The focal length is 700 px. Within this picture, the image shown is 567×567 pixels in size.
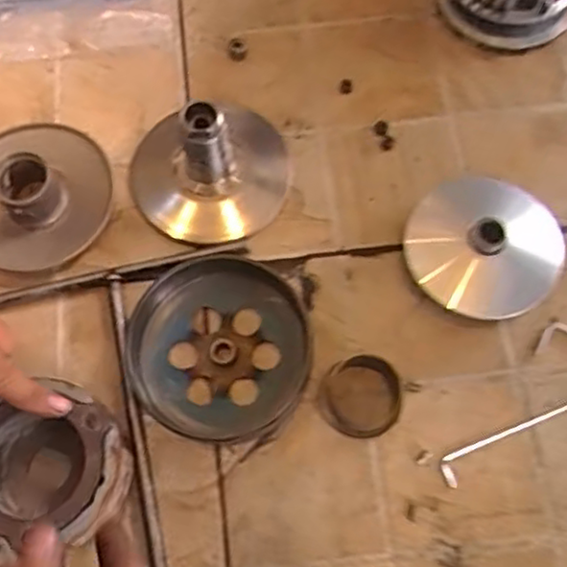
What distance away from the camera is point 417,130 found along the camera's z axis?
1.741ft

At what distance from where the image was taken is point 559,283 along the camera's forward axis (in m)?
0.483

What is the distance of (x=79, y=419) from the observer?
423 mm

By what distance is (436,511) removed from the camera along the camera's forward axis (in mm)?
440

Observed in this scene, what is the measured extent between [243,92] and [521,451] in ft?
1.081

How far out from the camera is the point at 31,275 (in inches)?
19.20

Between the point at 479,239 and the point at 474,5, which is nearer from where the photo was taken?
the point at 479,239

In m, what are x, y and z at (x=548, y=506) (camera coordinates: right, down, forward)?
(0.163, 0.137, 0.442)

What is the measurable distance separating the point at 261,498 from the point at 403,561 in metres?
0.093

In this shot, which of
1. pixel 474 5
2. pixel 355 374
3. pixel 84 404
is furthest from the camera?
pixel 474 5

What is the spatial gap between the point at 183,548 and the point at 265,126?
308mm

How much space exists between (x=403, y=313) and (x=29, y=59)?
1.176ft

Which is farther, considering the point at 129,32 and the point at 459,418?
the point at 129,32

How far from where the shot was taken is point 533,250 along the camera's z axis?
1.585 feet

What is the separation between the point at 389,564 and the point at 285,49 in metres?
0.382

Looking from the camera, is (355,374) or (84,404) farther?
(355,374)

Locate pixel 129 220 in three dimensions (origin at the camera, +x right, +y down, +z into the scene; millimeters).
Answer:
(-113, -46, 509)

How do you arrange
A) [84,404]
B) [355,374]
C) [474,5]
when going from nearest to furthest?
[84,404] < [355,374] < [474,5]

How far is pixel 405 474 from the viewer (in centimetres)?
44.8

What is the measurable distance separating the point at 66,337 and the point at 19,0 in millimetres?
294

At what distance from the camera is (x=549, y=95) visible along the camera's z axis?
54.1 cm

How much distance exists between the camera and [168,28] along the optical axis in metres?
0.560

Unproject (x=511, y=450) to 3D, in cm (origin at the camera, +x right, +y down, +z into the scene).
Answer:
(14.4, 10.5, 45.1)
